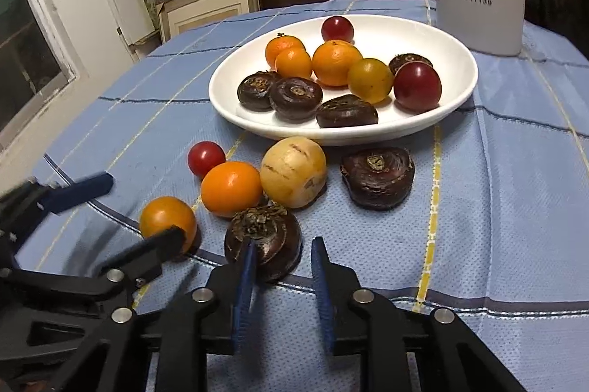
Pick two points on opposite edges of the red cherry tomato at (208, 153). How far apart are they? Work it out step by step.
Real size ≈ 2.9 cm
Opposite edges: (189, 169), (219, 145)
Size in the image = √((219 − 189)² + (169 − 145)²) = 38 px
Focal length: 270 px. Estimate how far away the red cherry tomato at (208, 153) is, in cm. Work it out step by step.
Depth = focal length × real size ÷ size in the image = 270 × 2.9 ÷ 38 = 20.6 cm
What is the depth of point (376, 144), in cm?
16.9
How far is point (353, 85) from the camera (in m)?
0.195
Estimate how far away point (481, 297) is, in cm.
9.8
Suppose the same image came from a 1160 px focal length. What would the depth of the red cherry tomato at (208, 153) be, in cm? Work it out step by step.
Depth = focal length × real size ÷ size in the image = 1160 × 2.9 ÷ 38 = 88.5 cm
